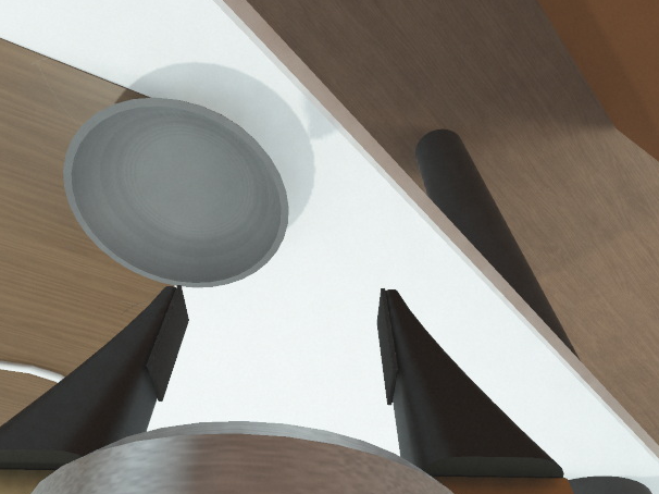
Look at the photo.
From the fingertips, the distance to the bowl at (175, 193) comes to 9.2 centimeters.
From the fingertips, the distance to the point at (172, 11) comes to 10.8 centimeters.
